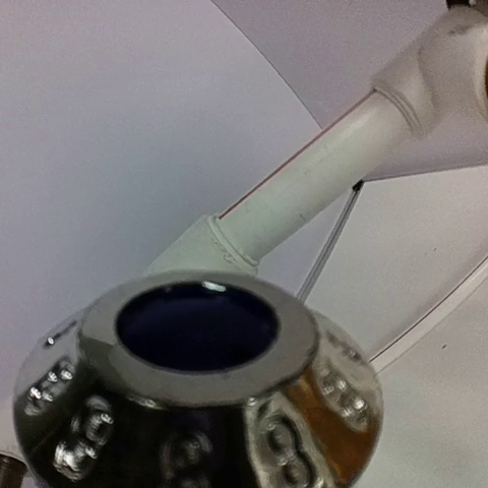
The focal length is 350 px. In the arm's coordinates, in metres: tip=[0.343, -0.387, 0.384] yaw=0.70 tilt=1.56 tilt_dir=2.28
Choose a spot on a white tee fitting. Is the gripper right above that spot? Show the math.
White tee fitting: pixel (435, 78)
Spot straight below the gripper: below the image
Offset right in the image ≈ 0.125 m
Offset up in the image ≈ 0.051 m
Image right, in the arm's axes = (cos(yaw), sin(yaw)) = (cos(0.70), sin(0.70)) = (0.765, 0.644)
Image up, in the arm's axes = (-sin(yaw), cos(yaw)) = (-0.644, 0.765)
Move = offset right × image right + offset up × image up = 0.125 × (0.765, 0.644) + 0.051 × (-0.644, 0.765) = (0.063, 0.120) m
Goal = tip + move = (0.343, -0.387) + (0.063, 0.120) = (0.406, -0.267) m
Distance to move = √(0.063² + 0.120²) = 0.136 m
Lined up (within 0.02 m)? 0.136 ≥ 0.02, so no
